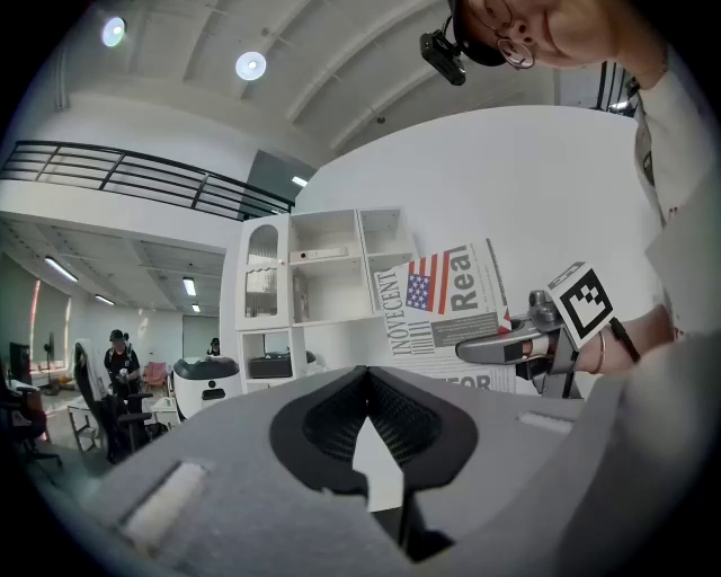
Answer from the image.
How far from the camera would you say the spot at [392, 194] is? The spot at [392, 194] is at a depth of 1.28 m.
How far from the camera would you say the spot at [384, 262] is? The spot at [384, 262] is at a depth of 0.97 m.
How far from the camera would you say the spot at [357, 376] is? The spot at [357, 376] is at a depth of 0.09 m.
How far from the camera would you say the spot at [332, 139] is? The spot at [332, 139] is at a depth of 3.59 m.
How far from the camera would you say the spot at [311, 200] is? The spot at [311, 200] is at a depth of 2.30 m.
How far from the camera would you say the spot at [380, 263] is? The spot at [380, 263] is at a depth of 0.98 m.
